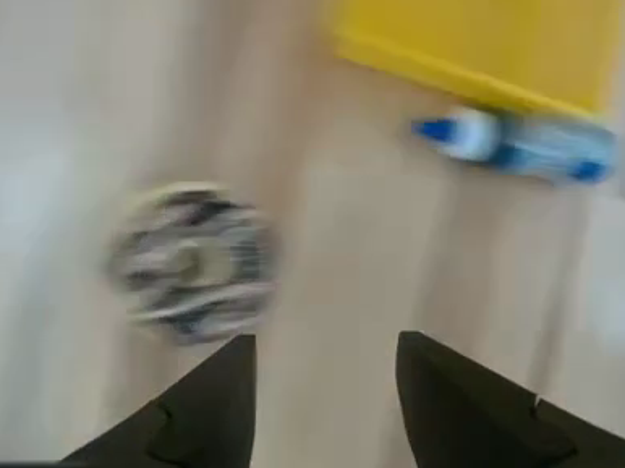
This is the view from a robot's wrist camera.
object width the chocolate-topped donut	4 inches.
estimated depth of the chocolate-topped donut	10 inches.
